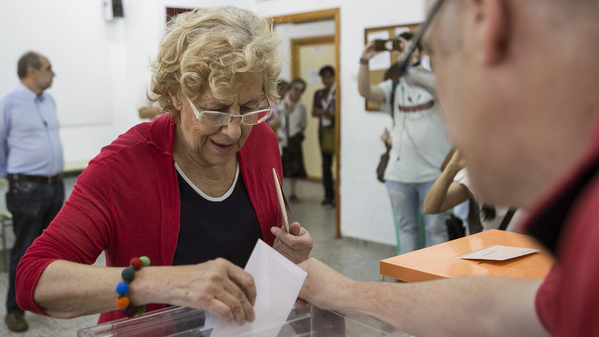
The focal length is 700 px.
The white paper on table at pixel column 498, row 253 vs the colorful beaded bracelet at pixel column 125, row 287: which is larger in real life? white paper on table
Guess how far the colorful beaded bracelet at pixel column 125, row 287 is from the lens. (Unit: m) Digits only. 1.22
What is the longest measurement of the black shoulder bag at pixel column 386, row 154, in m? Digits only. 0.49
